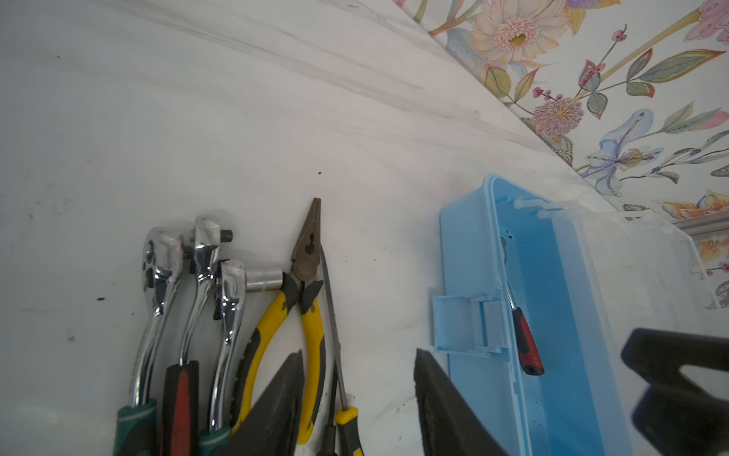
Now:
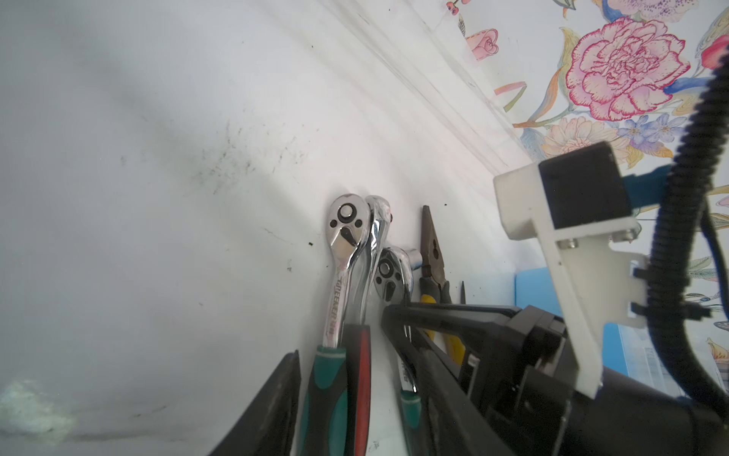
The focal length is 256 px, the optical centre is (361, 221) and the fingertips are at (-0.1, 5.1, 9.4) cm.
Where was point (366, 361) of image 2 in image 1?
[183, 404]
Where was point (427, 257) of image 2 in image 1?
[295, 252]
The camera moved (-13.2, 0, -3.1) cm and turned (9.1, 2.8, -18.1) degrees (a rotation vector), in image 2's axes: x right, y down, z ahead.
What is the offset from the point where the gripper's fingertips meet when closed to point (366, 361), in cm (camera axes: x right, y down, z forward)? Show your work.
Same point in image 1: (183, 404)
Lens distortion: small
With the camera's turn undone = (183, 404) rotated by (-9.1, -2.8, 18.1) degrees = (76, 401)
Parallax in x = 76 - 366 = -290 px
Pixels from centre = 76 - 361 = -285 px
Depth = (focal length × move right - pixels from centre × move ahead) / parallax = (256 × (-13.2) - (-285) × (-3.1)) / (-290) = (-3379.2 - 883.5) / (-290) = -4262.7 / (-290) = 14.7 cm
Right of the camera ≈ 0.3 cm
Down from the camera ≈ 7.5 cm
From the fingertips = (right, down, depth) - fingertips = (0.3, 7.5, 14.7) - (-0.1, 5.1, 9.4) = (0.4, 2.4, 5.3) cm
Would the fingertips close on that exact spot? no
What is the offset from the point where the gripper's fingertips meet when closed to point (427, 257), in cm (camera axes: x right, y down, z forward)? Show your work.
Same point in image 1: (295, 252)
Lens distortion: small
With the camera's turn undone = (295, 252) rotated by (-9.1, -2.8, 18.1) degrees = (267, 269)
Parallax in x = 267 - 427 = -160 px
Pixels from centre = 267 - 361 = -94 px
Depth = (focal length × move right - pixels from centre × move ahead) / parallax = (256 × (-13.2) - (-94) × (-3.1)) / (-160) = (-3379.2 - 291.4) / (-160) = -3670.6 / (-160) = 22.9 cm
Right of the camera ≈ 5.9 cm
Down from the camera ≈ 3.0 cm
From the fingertips = (right, down, depth) - fingertips = (5.9, 3.0, 22.9) - (-0.1, 5.1, 9.4) = (6.0, -2.1, 13.5) cm
Would the fingertips close on that exact spot? no
